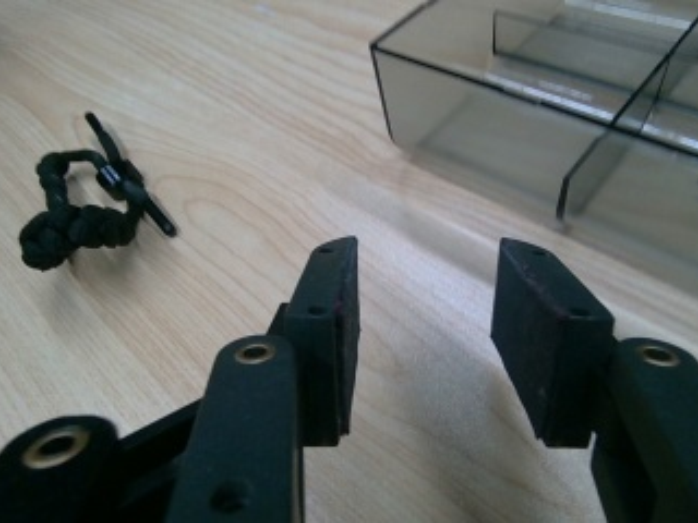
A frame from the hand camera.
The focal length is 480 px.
z offset the spot at pixel (42, 155) from the spot at pixel (31, 258) (inches):
3
